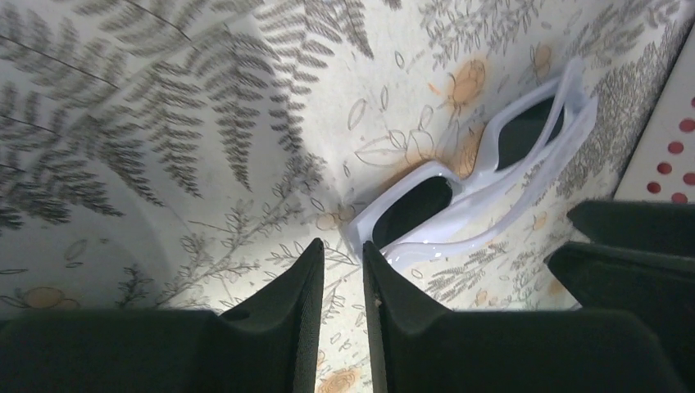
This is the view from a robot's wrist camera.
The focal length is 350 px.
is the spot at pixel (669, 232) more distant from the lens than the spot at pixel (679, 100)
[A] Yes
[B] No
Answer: B
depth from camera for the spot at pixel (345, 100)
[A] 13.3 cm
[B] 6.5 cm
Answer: A
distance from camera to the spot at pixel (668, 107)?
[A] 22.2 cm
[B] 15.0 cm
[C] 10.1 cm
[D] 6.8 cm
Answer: A
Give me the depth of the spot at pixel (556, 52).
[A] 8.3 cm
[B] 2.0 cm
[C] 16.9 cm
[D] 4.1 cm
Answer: C
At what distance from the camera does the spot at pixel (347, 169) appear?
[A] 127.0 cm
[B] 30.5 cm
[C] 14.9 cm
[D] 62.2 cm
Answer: C
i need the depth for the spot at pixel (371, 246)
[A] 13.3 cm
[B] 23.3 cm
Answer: A
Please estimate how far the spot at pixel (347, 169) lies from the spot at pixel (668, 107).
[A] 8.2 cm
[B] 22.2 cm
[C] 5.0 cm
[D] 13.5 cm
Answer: B
